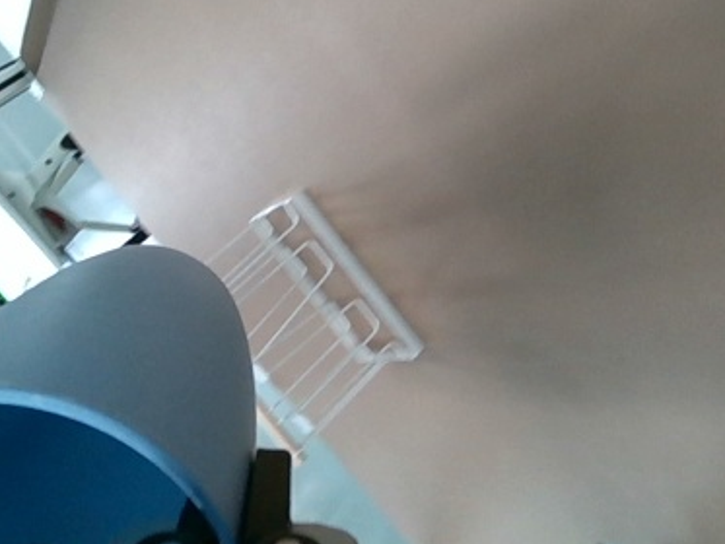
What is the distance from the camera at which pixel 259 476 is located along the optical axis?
146 millimetres

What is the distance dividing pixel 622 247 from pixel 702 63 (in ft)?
0.55

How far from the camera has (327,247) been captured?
850 mm

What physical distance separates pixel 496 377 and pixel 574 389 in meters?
0.10

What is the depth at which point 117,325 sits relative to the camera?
0.14 metres

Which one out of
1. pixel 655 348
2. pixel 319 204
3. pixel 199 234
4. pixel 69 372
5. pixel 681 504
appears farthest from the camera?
pixel 199 234

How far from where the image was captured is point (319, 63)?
2.103ft

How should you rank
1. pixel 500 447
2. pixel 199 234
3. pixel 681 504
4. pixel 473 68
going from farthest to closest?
pixel 199 234, pixel 500 447, pixel 681 504, pixel 473 68

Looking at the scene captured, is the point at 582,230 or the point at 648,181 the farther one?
the point at 582,230

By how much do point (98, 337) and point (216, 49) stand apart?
25.99 inches

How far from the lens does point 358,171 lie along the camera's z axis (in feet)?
2.35

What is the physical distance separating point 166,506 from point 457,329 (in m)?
0.62

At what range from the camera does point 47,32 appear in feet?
3.33

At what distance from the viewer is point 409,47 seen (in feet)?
1.82

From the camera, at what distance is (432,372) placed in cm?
90.0

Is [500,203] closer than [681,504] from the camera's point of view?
Yes

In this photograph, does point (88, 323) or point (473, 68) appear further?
point (473, 68)

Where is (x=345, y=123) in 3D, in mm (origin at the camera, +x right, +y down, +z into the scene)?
(-17, -135, 676)

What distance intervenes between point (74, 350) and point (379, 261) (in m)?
0.68

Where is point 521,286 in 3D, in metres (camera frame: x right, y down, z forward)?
(0.136, 0.011, 0.665)

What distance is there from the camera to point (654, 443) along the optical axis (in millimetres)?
692

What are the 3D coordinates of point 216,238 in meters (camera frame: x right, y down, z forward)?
(-0.213, -0.050, 1.085)

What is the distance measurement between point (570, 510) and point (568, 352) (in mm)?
296
